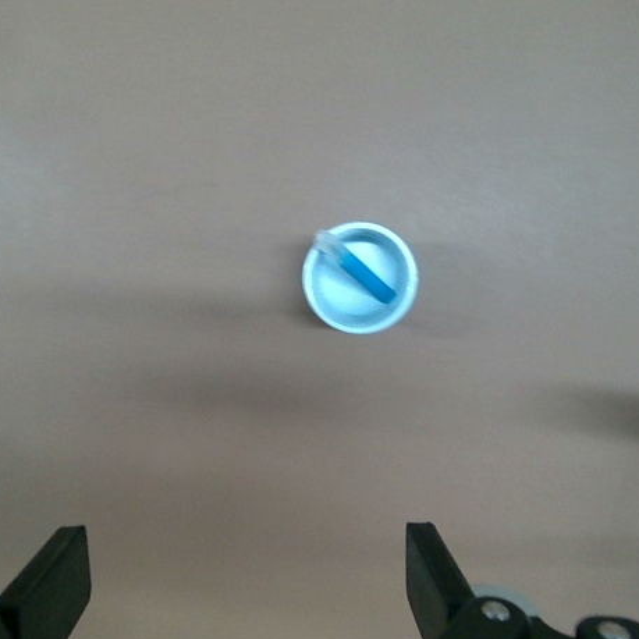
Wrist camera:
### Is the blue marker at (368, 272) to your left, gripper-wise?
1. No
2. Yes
1. No

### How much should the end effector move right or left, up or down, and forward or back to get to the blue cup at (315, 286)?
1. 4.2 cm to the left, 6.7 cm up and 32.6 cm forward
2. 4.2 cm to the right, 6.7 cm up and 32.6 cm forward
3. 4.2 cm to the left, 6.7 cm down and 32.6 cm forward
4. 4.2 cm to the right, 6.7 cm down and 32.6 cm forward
2. 4.2 cm to the right, 6.7 cm up and 32.6 cm forward

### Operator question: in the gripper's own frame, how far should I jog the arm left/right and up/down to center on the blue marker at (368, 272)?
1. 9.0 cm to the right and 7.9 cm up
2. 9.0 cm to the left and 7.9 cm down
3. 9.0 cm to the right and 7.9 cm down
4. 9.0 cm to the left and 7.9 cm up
1. 9.0 cm to the right and 7.9 cm up

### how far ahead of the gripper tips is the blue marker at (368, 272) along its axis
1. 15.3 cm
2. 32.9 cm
2. 32.9 cm

